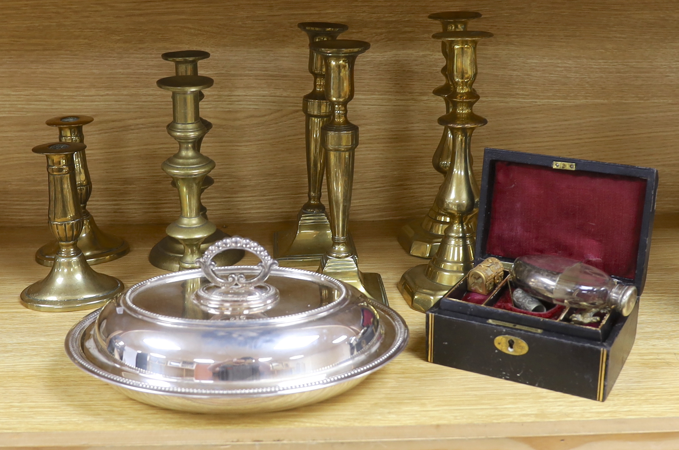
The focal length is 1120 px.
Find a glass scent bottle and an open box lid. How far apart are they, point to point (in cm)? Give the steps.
Glass scent bottle: pixel (571, 283), depth ~ 92.5 cm
Open box lid: pixel (567, 211), depth ~ 100.7 cm
Difference in the image plane ~ 6.1 cm
Depth difference = 100.7 - 92.5 = 8.2 cm
Straight-line distance = sqrt(difference in the image plane**2 + depth difference**2) = sqrt(6.1**2 + 8.2**2) = 10.2 cm
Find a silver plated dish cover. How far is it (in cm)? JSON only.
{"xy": [236, 336], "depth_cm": 85.2}
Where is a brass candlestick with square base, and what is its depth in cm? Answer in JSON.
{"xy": [453, 184], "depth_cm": 103.9}
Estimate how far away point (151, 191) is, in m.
1.26
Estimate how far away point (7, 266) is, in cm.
114.5
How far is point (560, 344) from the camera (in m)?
0.88
